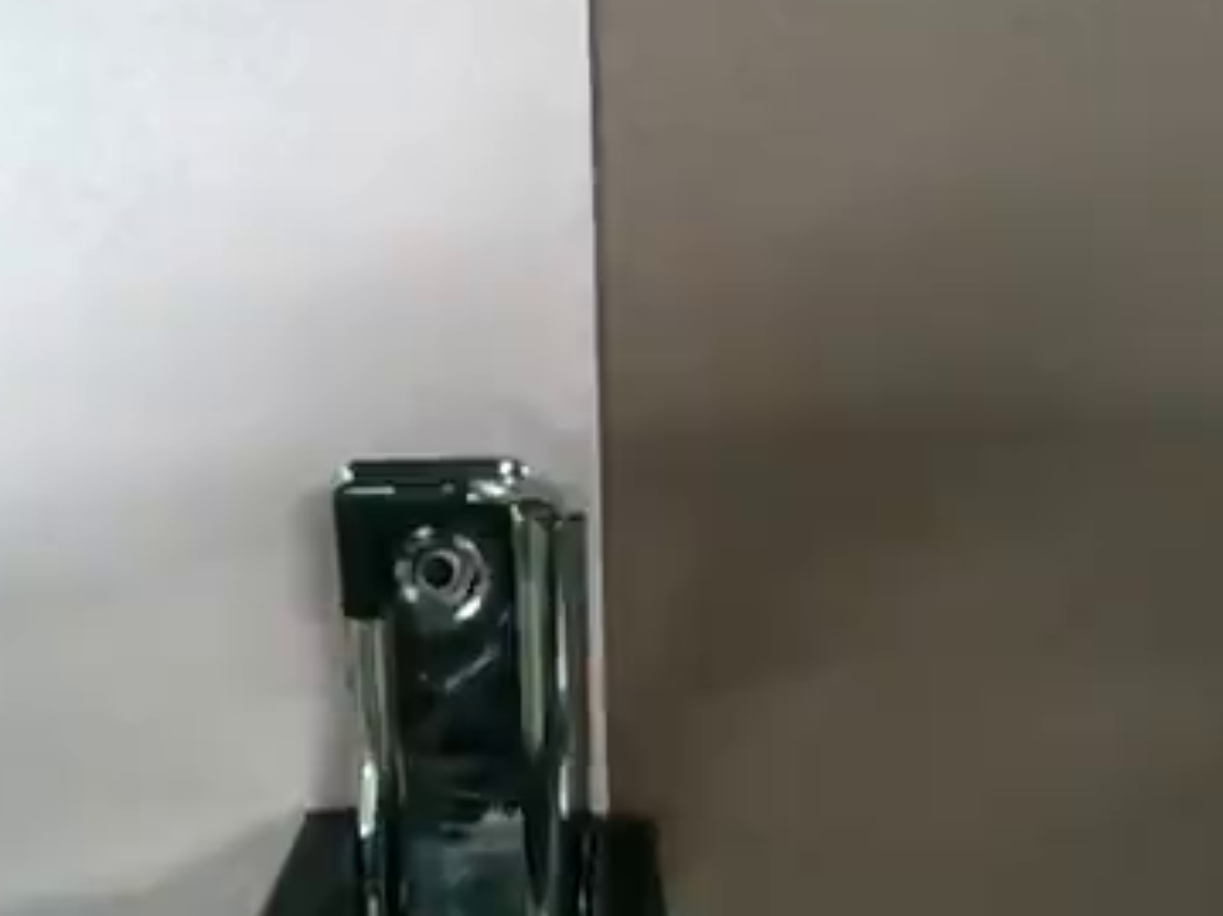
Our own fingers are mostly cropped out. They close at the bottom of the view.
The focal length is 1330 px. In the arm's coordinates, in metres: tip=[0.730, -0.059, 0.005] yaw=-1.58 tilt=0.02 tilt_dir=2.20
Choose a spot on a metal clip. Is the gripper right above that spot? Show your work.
Metal clip: at (454, 781)
Going straight down, the gripper lands at: (484, 886)
Gap right in the picture ≈ -0.001 m
Gap up in the picture ≈ 0.019 m
Picture right, in the arm's axes = (cos(yaw), sin(yaw)) = (cos(-1.58), sin(-1.58)) = (-0.009, -1.000)
Picture up, in the arm's axes = (-sin(yaw), cos(yaw)) = (1.000, -0.009)
Move = gap right × picture right + gap up × picture up = -0.001 × (-0.009, -1.000) + 0.019 × (1.000, -0.009) = (0.019, 0.001) m
Target = tip + move = (0.730, -0.059) + (0.019, 0.001) = (0.749, -0.058) m
Distance to move = √(0.019² + 0.001²) = 0.019 m
Lined up (within 0.02 m)? 0.019 < 0.02, so yes
